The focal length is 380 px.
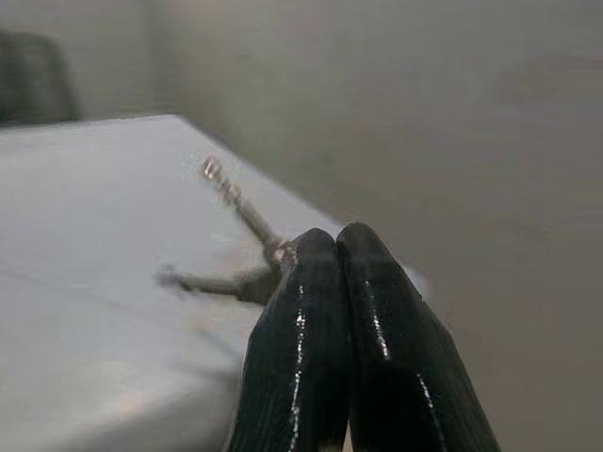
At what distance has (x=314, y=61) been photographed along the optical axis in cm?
80.3

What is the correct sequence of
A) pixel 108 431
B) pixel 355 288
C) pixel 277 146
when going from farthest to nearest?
pixel 277 146 → pixel 108 431 → pixel 355 288

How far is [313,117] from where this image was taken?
0.836 metres

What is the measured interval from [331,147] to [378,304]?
0.770 m

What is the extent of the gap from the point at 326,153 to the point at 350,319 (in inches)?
30.64

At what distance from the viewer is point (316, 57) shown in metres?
0.797

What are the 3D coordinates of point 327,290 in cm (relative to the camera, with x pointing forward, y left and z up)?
(6.9, -0.5, -1.2)

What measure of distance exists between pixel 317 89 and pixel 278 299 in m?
0.799

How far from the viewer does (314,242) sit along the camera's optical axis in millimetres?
89

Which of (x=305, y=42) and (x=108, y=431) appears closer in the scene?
(x=108, y=431)

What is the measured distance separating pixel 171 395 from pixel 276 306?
15.6 cm

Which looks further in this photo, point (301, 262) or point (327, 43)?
point (327, 43)

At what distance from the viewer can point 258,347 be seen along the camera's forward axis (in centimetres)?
6.2

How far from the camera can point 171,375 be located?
202 millimetres

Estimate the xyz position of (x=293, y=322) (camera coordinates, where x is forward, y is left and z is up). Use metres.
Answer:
(0.062, 0.001, -0.016)

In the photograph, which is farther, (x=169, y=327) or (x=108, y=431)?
(x=169, y=327)

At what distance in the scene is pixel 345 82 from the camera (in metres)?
0.768

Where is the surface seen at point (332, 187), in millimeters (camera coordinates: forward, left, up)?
(836, -70, 71)

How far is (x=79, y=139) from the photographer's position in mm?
808

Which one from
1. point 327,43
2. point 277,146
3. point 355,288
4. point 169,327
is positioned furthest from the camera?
point 277,146

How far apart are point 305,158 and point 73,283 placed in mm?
665

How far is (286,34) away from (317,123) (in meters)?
0.213

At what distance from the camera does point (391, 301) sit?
0.211 feet
